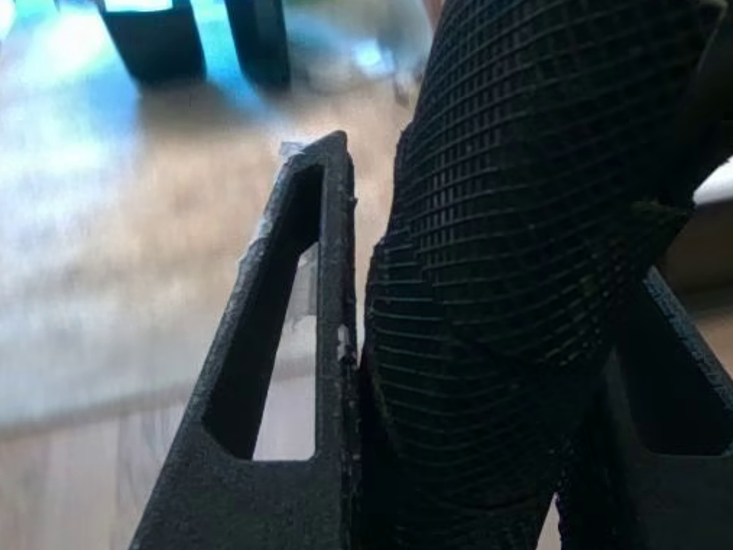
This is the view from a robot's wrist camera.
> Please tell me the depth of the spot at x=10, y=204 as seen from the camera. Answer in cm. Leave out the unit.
254
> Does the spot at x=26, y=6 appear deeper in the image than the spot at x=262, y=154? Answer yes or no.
yes
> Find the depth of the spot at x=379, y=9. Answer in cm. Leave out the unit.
327
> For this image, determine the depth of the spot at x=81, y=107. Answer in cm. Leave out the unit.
299
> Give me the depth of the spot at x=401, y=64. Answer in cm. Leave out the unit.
286
